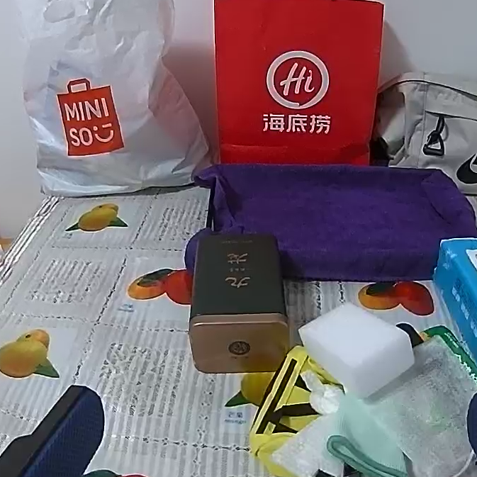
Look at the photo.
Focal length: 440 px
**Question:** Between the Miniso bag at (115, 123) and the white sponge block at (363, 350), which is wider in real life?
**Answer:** the Miniso bag

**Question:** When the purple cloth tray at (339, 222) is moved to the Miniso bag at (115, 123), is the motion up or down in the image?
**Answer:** up

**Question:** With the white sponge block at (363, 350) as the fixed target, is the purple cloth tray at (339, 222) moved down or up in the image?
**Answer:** down

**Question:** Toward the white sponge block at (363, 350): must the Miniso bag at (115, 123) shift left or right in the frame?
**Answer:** right

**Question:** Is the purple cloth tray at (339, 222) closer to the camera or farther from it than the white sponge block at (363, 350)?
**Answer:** farther

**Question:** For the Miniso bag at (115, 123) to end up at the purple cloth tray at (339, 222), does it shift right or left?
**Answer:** right

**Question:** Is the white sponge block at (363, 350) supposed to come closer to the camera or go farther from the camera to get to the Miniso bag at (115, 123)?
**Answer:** farther

